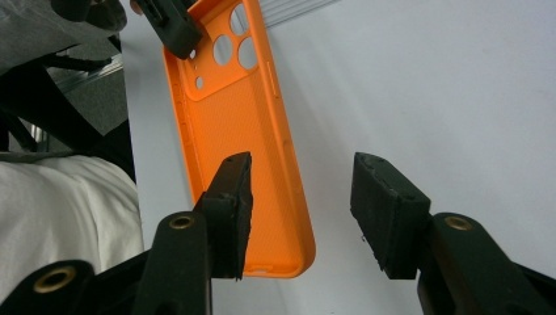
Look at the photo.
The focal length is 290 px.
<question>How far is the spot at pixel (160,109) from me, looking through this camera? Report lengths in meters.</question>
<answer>0.317 m</answer>
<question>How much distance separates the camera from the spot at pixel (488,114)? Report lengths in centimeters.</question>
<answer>23.2 cm</answer>
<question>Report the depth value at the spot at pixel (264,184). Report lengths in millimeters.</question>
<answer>160 mm</answer>
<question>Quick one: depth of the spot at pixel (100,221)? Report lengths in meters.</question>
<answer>0.316 m</answer>
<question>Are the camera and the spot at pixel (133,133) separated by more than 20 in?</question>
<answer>no</answer>
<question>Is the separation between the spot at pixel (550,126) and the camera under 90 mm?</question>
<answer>no</answer>
